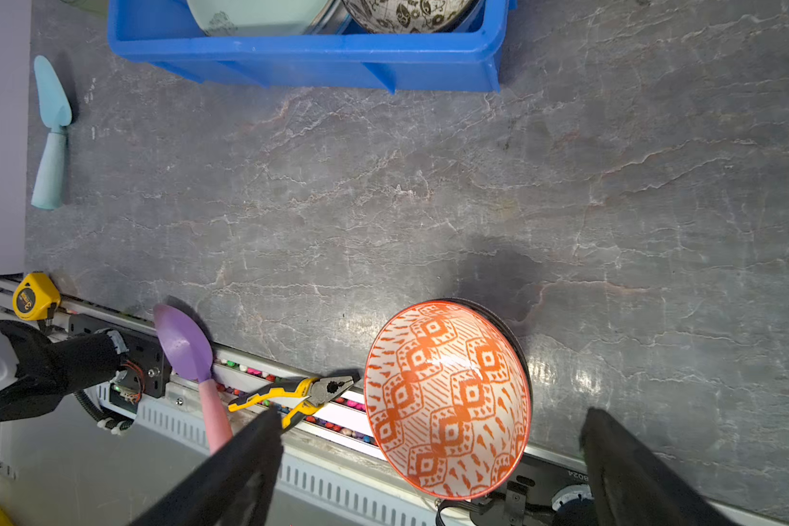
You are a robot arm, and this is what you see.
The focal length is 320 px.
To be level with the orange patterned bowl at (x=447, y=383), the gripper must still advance 122mm.
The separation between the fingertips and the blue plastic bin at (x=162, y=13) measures 445mm.
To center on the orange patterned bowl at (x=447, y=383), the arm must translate right.
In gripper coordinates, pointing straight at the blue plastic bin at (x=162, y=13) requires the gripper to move up.
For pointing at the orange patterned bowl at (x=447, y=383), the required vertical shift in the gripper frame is down.
